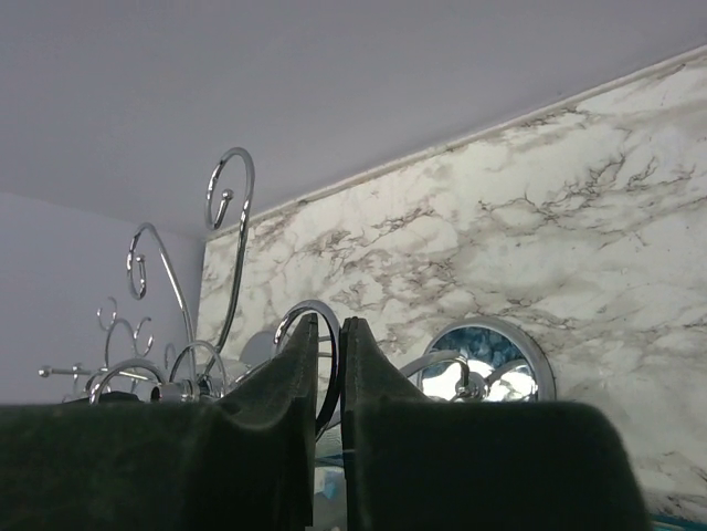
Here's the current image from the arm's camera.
Estimate the true distance between the spot at (474, 298) and the spot at (53, 382).
~28.9 inches
The spot at (474, 298) vs the spot at (356, 272): is the first one nearer the camera?
yes
Tell me which of the spot at (438, 40) and the spot at (257, 249) is more distant from the lens.
the spot at (257, 249)
Under 10 inches from the camera, the spot at (339, 292)?
no
farther from camera: the spot at (177, 267) or the spot at (53, 382)?
the spot at (177, 267)
Between the spot at (356, 272) and the spot at (257, 249), what's the distance?
~10.3 inches
